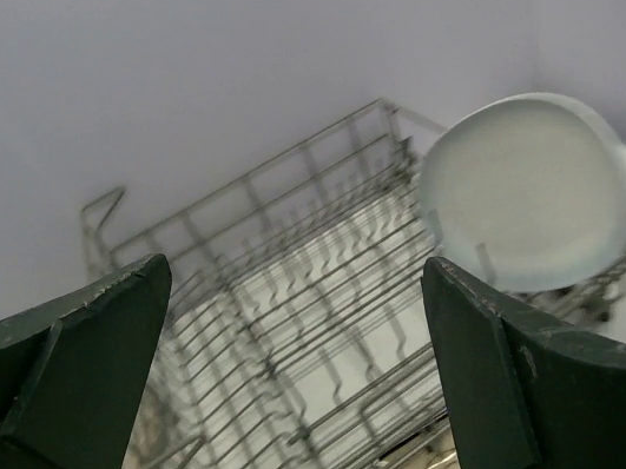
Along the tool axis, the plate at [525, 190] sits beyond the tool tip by 23.2 cm.
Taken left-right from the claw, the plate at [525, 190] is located 22.0 cm to the right.
